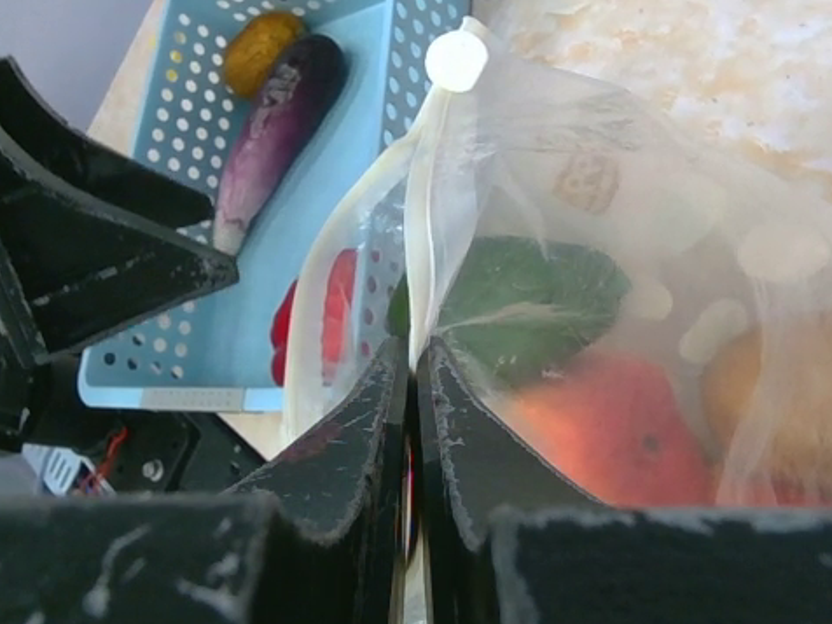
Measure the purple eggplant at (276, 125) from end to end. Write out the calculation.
Physical size ≈ 14.4 cm
Edge pixels: (213, 224), (331, 41)
Size in the image = √((331 − 213)² + (224 − 41)²) = 218 px
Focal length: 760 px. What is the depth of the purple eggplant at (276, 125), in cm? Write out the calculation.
Depth = focal length × physical size / size in the image = 760 × 14.4 / 218 = 50.2 cm
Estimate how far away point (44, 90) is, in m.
0.725
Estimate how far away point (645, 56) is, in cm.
38.2
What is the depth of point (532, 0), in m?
0.437
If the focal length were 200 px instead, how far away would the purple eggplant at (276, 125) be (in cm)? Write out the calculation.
Depth = focal length × physical size / size in the image = 200 × 14.4 / 218 = 13.2 cm
